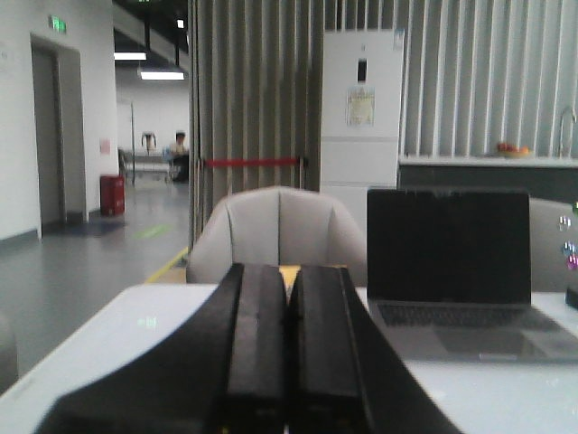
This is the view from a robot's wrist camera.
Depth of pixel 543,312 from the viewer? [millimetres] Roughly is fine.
777 millimetres.
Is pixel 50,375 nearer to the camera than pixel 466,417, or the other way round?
Pixel 466,417.
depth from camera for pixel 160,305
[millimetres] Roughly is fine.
806 millimetres.
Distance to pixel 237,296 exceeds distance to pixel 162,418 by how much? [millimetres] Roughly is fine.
35 millimetres.
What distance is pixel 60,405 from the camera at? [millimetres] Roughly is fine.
66 millimetres.
